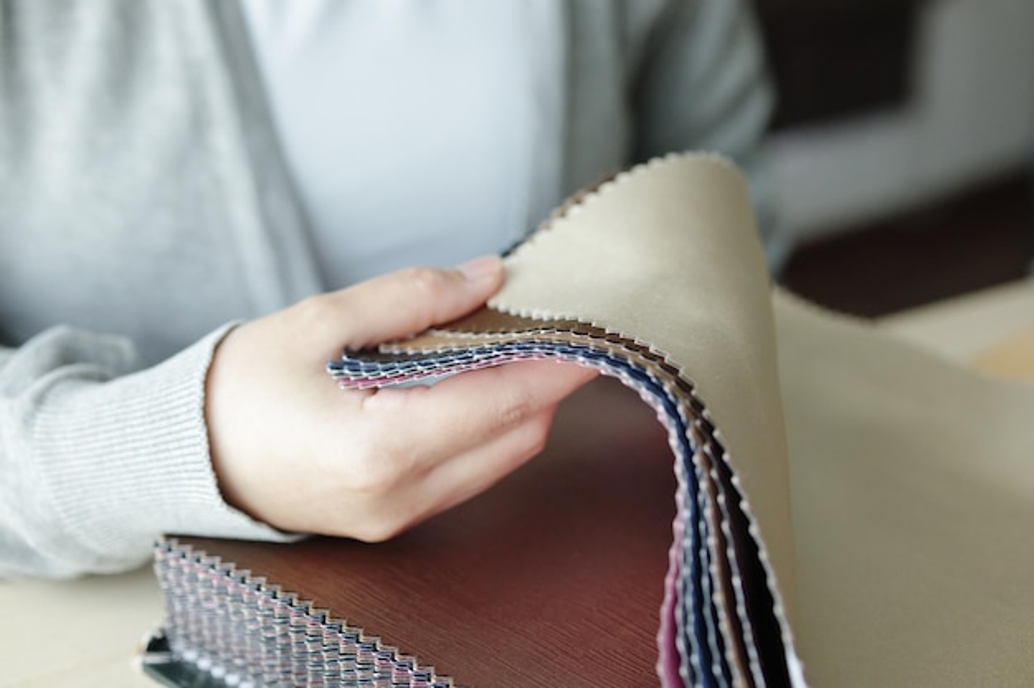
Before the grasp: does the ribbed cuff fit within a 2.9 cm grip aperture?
no
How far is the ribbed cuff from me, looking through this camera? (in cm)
62.0
